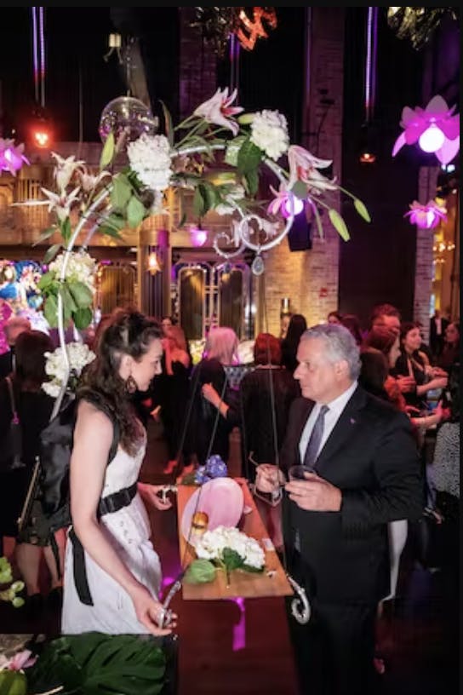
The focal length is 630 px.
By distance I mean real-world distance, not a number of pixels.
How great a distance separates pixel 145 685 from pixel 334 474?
1043mm

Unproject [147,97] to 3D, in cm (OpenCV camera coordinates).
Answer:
(-103, -308, 772)

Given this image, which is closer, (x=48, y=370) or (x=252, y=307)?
(x=48, y=370)

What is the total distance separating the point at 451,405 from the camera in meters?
3.51

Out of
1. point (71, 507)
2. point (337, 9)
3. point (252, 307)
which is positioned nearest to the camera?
point (71, 507)

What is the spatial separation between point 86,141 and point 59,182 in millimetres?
10474

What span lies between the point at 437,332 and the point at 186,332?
17.6ft

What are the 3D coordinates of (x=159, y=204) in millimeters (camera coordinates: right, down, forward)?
(-233, -461, 2025)

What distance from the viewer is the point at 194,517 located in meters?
2.70

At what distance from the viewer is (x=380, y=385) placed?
12.5 ft

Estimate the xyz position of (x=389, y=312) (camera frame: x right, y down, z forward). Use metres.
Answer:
(1.41, -0.32, 5.59)

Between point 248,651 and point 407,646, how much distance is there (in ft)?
2.76

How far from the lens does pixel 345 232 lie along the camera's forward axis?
1.94m

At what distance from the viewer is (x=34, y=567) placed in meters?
3.57

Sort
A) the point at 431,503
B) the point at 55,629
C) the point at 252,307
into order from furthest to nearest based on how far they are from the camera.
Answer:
the point at 252,307, the point at 431,503, the point at 55,629

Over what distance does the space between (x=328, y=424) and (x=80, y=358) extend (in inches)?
37.8

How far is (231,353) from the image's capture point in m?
5.05

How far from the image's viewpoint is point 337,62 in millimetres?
10102

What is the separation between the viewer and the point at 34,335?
3607 millimetres

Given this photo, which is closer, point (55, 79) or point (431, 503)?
point (431, 503)

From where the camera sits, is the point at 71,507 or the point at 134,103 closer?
the point at 71,507

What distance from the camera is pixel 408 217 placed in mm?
10125

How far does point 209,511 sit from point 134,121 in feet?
5.75
